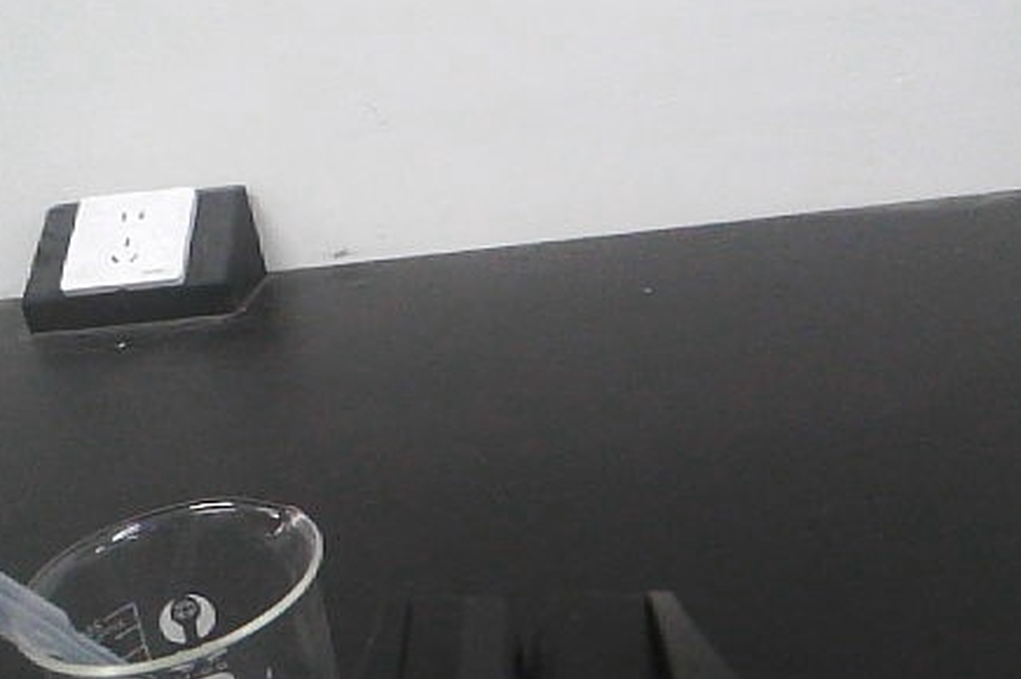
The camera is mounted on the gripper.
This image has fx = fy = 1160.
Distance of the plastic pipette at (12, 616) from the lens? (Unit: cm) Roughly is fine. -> 26 cm
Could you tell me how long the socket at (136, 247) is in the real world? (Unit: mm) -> 152 mm
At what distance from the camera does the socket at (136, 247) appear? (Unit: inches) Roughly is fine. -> 31 in
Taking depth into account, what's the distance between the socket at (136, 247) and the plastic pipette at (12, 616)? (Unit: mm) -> 568 mm
